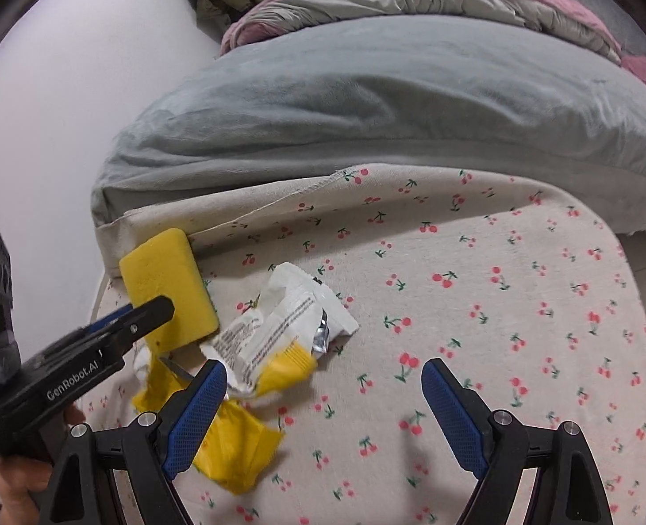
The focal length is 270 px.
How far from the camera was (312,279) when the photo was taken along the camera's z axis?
18.7cm

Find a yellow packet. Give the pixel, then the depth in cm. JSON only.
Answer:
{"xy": [234, 451], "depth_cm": 12.3}

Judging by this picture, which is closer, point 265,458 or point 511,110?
point 265,458

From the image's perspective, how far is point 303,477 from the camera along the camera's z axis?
127 millimetres

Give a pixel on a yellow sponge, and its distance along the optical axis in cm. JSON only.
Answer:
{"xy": [166, 282], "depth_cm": 17.4}

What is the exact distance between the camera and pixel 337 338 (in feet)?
0.566

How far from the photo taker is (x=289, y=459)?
0.135 m

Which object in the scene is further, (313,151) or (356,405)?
(313,151)

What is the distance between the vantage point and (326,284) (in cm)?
19.5

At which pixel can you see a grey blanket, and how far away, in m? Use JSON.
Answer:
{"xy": [367, 88], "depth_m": 0.166}

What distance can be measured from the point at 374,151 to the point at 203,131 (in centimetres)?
13.3

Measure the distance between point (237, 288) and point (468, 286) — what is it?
0.175 meters

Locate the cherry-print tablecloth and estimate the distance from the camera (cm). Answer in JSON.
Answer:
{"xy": [500, 310], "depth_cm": 14.9}

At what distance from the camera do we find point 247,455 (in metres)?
0.122

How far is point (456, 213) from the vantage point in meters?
0.195

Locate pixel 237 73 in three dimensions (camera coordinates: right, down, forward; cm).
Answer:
(-8.2, -18.6, 21.0)

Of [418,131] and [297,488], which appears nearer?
[297,488]

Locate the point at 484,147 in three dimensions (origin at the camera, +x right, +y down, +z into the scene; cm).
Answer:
(12.8, -9.5, 17.7)

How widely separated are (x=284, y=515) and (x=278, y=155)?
24.7 centimetres

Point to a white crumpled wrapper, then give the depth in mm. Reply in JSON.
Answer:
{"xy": [288, 323], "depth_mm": 164}

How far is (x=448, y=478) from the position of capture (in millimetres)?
105

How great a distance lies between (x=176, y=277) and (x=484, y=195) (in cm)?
24.3
